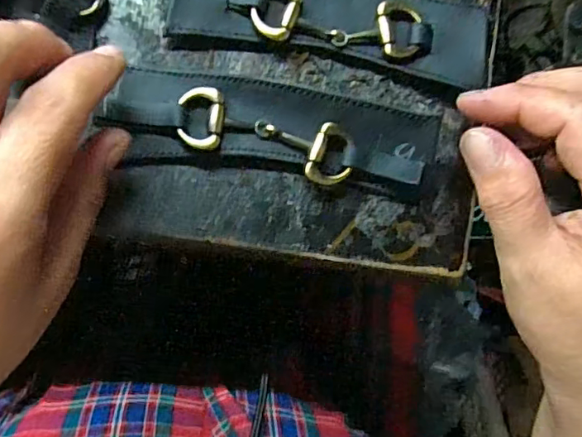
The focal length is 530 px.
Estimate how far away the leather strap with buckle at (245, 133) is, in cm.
22.1
